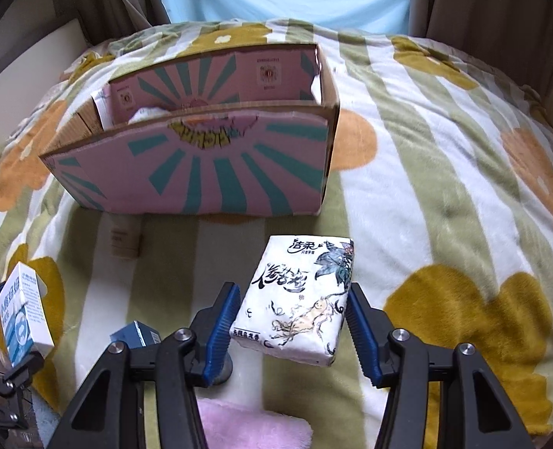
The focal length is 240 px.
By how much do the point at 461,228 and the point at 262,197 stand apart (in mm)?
183

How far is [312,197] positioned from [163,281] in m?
0.155

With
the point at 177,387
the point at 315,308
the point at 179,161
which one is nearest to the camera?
the point at 177,387

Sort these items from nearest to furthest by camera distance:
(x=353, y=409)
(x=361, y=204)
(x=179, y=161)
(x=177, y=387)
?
(x=177, y=387)
(x=353, y=409)
(x=179, y=161)
(x=361, y=204)

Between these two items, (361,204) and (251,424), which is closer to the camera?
(251,424)

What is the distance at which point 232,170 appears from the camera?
0.169 meters

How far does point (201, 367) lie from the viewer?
6.5 centimetres

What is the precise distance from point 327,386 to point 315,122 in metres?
0.177

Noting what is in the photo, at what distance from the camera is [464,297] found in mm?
143

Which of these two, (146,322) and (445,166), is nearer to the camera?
(146,322)

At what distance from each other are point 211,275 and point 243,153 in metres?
0.108

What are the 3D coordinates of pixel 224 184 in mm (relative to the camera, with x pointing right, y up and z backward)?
(-40, 31, -180)

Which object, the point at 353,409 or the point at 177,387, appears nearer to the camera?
the point at 177,387

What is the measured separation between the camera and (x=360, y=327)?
8.4cm

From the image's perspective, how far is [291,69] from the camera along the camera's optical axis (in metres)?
0.240

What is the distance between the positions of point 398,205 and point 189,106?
29.1cm

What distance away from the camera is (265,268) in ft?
0.367

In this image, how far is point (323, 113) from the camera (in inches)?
5.00

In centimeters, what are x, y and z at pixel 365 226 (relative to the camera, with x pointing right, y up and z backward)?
(7.5, -0.2, -19.2)

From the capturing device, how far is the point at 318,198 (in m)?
0.189

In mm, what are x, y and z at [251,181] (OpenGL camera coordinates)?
(-19, 32, -177)

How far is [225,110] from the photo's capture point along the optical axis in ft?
0.428

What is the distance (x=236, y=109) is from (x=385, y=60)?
501mm
